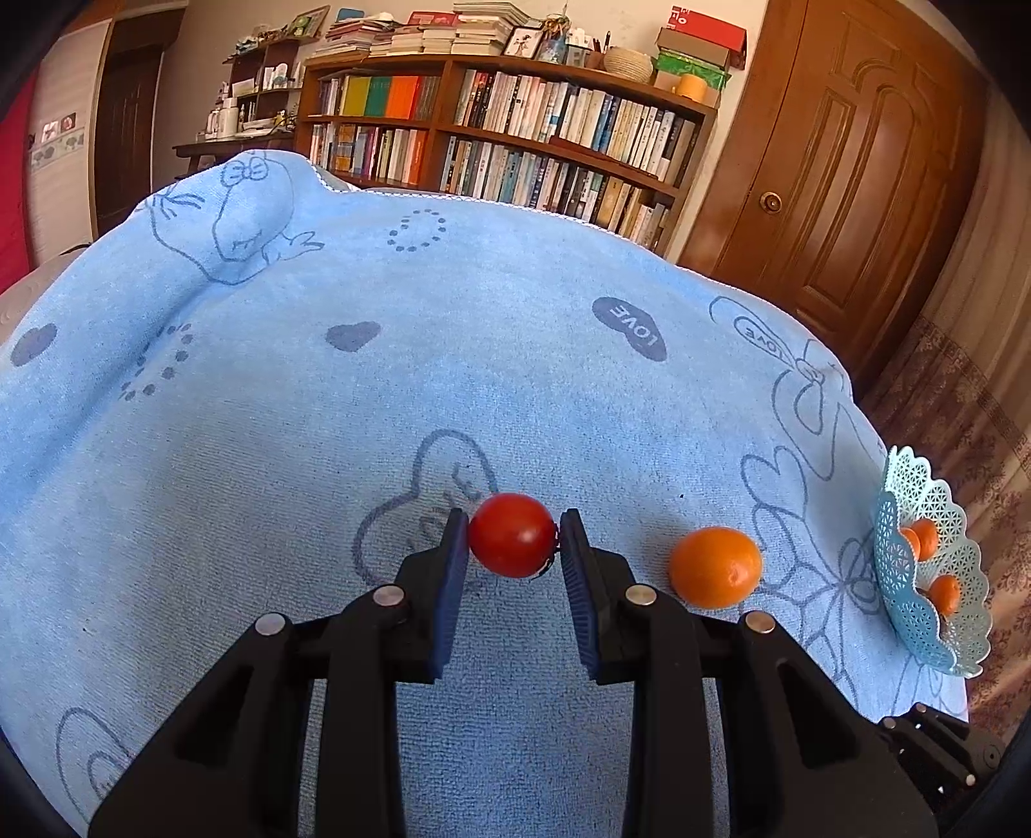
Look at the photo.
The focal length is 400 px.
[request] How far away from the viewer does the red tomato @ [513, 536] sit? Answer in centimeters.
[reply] 11 cm
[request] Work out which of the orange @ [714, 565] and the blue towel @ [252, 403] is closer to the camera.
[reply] The orange
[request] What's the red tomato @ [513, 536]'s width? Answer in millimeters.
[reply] 27 mm
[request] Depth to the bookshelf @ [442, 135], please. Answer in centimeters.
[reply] 105 cm
